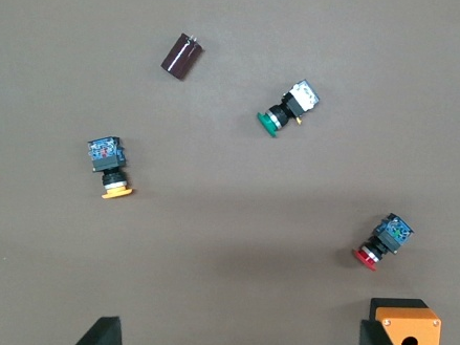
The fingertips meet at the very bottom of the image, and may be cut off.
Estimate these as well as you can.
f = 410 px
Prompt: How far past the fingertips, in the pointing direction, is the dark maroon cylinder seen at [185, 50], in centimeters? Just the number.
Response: 37.1

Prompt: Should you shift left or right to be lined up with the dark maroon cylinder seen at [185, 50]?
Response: left

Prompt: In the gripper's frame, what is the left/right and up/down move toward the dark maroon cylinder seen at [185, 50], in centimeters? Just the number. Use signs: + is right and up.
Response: -9.3, 18.2

